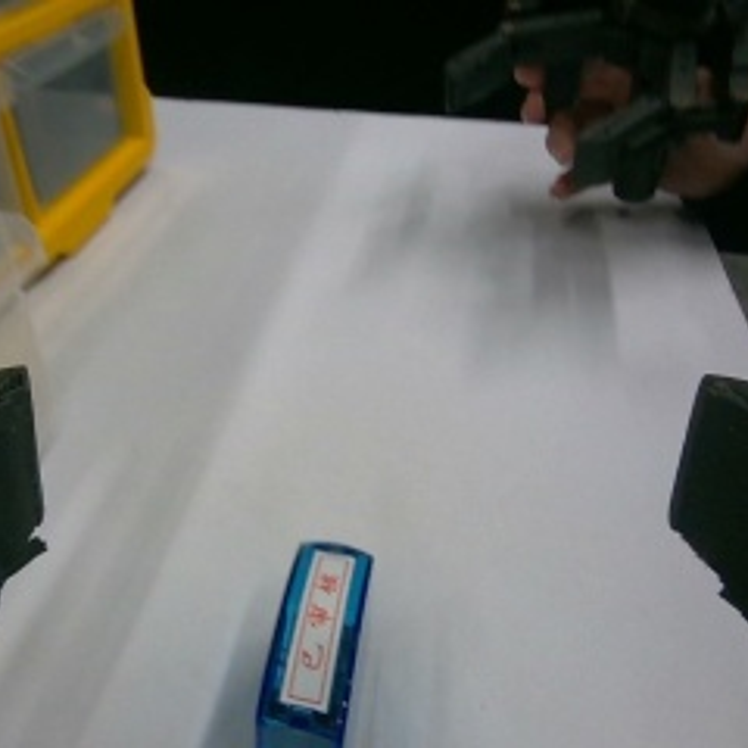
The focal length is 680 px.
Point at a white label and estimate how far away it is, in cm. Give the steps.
Pixel: (313, 656)
Endpoints: (304, 705), (333, 555)
Apparent span = √((333 - 304)² + (705 - 555)²) = 153 px
Actual span ≈ 3.5 cm
Depth = focal length · actual span / apparent span = 680 · 3.5 / 153 = 15.6 cm
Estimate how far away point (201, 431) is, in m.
0.277
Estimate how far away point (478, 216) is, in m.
0.411
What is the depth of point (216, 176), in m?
0.456
